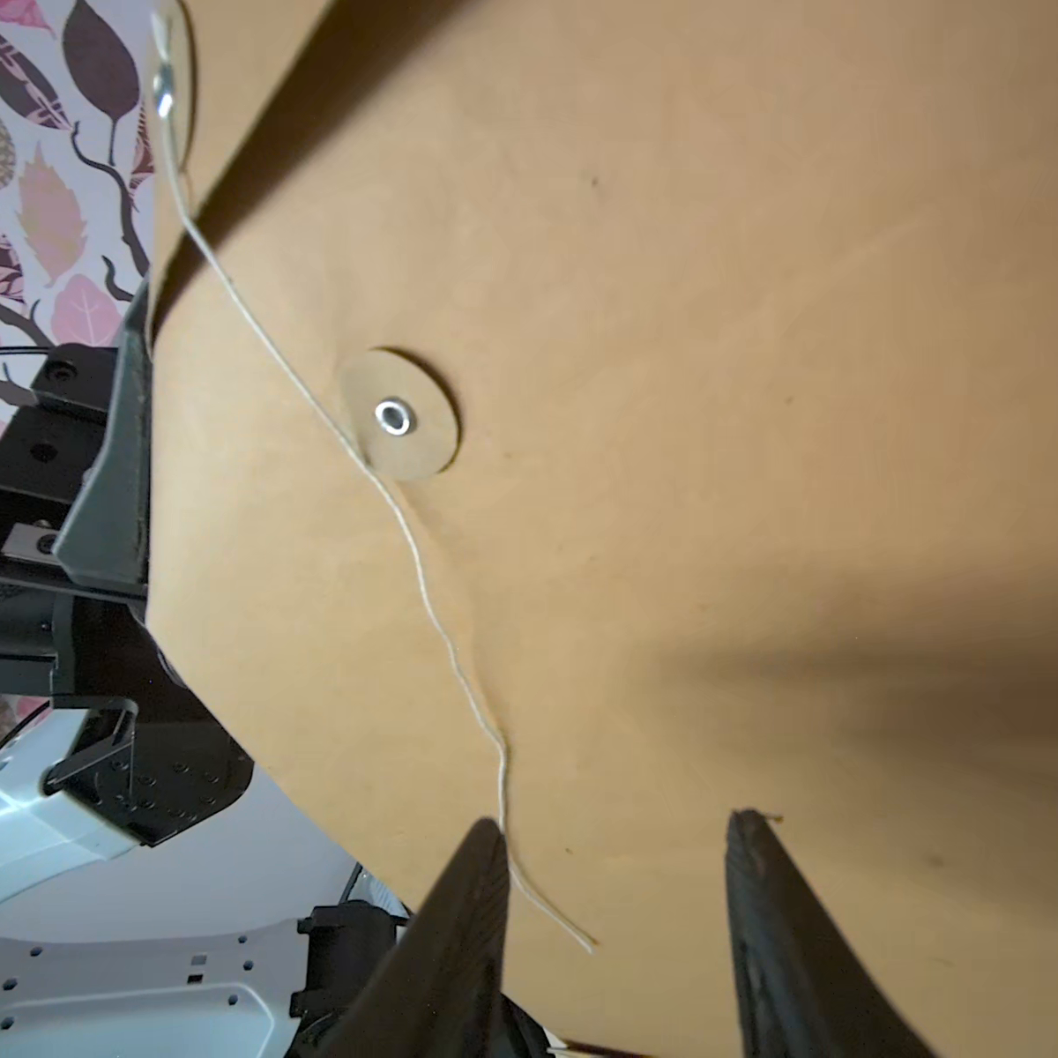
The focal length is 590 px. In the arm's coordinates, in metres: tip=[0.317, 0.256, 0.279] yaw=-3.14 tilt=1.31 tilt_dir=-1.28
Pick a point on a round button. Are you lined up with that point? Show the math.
Round button: pixel (398, 415)
Spot straight below the gripper: (854, 910)
Offset right in the picture ≈ -0.002 m
Offset up in the picture ≈ 0.058 m
Picture right, in the arm's axes = (cos(yaw), sin(yaw)) = (cos(-3.14), sin(-3.14)) = (-1.000, -0.002)
Picture up, in the arm's axes = (-sin(yaw), cos(yaw)) = (0.002, -1.000)
Move = offset right · picture right + offset up · picture up = -0.002 · (-1.000, -0.002) + 0.058 · (0.002, -1.000) = (0.002, -0.058) m
New position = tip + move = (0.317, 0.256) + (0.002, -0.058) = (0.319, 0.198) m
Distance to move = √(0.002² + (-0.058)²) = 0.058 m
Lined up (within 0.02 m)? 0.058 ≥ 0.02, so no
